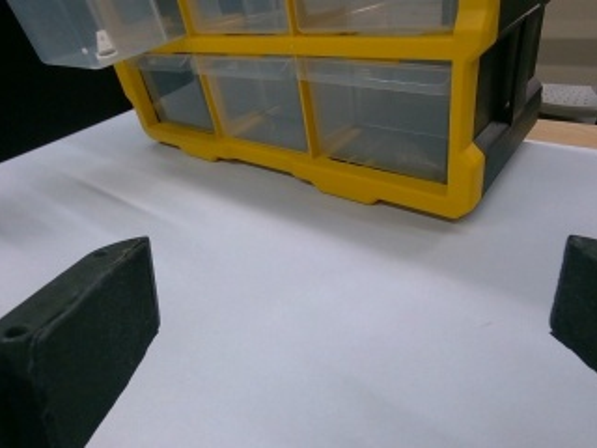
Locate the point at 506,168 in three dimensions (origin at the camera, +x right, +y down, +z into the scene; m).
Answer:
(0.166, -0.044, 0.315)

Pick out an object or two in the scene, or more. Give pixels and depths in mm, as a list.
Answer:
- cabinet [333, 84]: 287 mm

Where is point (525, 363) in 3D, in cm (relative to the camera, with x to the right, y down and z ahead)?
(10.5, 6.4, 18.1)

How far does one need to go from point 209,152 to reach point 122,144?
165mm

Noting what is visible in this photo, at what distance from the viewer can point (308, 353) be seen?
0.210 metres

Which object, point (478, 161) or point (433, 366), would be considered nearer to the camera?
point (433, 366)

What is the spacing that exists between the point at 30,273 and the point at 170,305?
0.136 metres

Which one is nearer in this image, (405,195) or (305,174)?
(405,195)

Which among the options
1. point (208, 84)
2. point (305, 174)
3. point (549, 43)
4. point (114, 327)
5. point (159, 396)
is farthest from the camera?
point (549, 43)

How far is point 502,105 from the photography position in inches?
10.57

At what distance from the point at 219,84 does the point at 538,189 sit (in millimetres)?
277

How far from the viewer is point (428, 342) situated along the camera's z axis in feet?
0.659

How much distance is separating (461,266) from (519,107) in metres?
0.126

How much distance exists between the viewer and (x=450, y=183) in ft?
0.824

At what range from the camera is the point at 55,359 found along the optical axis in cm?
6.2

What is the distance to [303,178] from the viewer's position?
344 mm

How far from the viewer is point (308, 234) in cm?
29.3

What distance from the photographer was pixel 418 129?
26.2cm
